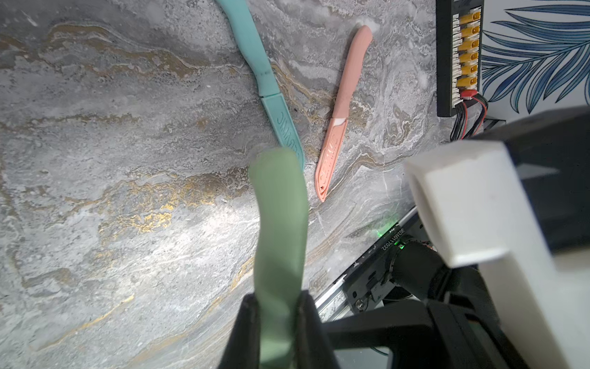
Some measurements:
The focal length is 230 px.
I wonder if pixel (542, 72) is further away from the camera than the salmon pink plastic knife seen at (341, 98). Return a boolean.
true

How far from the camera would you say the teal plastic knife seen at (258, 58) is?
18 centimetres

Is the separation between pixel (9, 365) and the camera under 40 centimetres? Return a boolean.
true

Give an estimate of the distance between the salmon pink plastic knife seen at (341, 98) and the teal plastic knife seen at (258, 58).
9 centimetres

